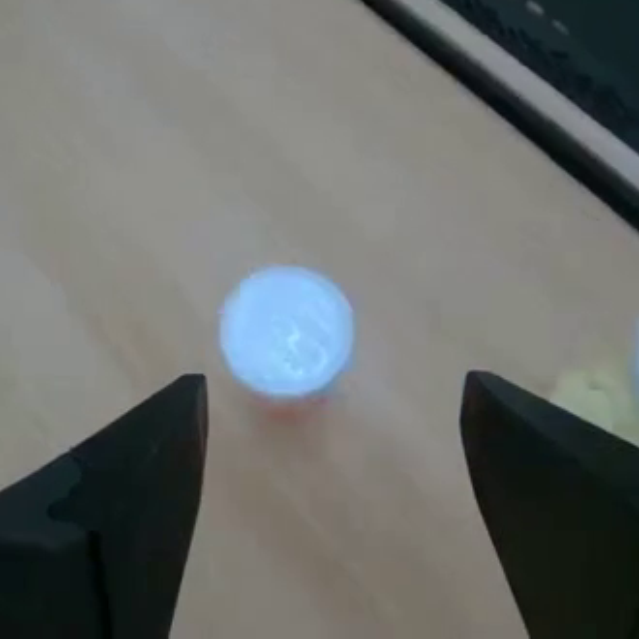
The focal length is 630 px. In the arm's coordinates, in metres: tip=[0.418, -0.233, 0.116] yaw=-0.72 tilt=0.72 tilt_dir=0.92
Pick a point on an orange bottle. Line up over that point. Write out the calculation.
Orange bottle: pixel (287, 337)
Where the gripper would land: (330, 450)
Offset right in the picture ≈ -0.009 m
Offset up in the picture ≈ 0.013 m
Picture right, in the arm's axes = (cos(yaw), sin(yaw)) = (cos(-0.72), sin(-0.72)) = (0.752, -0.659)
Picture up, in the arm's axes = (-sin(yaw), cos(yaw)) = (0.659, 0.752)
Move = offset right × picture right + offset up × picture up = -0.009 × (0.752, -0.659) + 0.013 × (0.659, 0.752) = (0.002, 0.016) m
Target = tip + move = (0.418, -0.233) + (0.002, 0.016) = (0.420, -0.217) m
Distance to move = √(0.002² + 0.016²) = 0.016 m
Lined up to begin with (within 0.02 m)? 0.016 < 0.02, so yes
